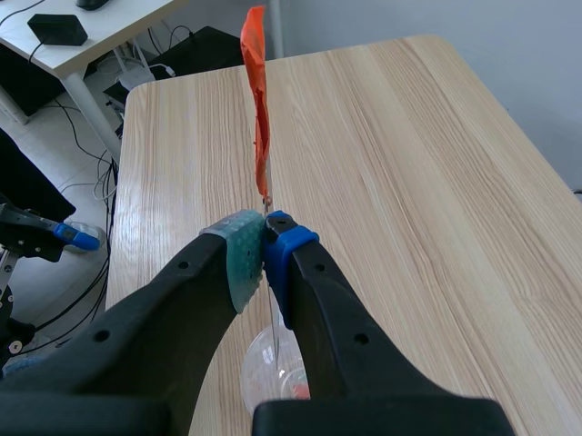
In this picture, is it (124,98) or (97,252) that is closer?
(124,98)

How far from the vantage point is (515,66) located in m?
0.799

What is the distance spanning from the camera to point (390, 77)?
0.610 m

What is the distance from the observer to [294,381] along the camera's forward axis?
33.4cm

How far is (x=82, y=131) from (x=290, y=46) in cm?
103.9

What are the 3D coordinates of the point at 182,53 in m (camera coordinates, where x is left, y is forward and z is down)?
(0.369, 1.137, -0.526)

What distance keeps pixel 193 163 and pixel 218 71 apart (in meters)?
0.225

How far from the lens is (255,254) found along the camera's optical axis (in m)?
0.119

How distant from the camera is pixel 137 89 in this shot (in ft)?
2.102

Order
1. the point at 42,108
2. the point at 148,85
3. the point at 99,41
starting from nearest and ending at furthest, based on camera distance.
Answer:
the point at 148,85 < the point at 99,41 < the point at 42,108

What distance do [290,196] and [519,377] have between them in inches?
12.73

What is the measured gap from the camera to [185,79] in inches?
25.49

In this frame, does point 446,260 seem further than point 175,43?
No

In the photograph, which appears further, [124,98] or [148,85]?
[124,98]

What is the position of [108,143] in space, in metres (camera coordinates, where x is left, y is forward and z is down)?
(0.465, 0.873, -0.181)

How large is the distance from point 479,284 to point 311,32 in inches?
47.45

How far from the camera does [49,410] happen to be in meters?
0.044

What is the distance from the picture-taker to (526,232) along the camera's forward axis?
0.427 m

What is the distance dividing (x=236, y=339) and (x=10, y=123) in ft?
6.486

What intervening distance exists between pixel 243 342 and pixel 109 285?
184mm

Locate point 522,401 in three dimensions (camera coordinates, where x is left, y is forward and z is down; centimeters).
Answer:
(-21.2, 32.9, 17.4)

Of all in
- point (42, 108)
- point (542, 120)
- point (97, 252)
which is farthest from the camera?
point (42, 108)

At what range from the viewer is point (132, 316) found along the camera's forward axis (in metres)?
0.069
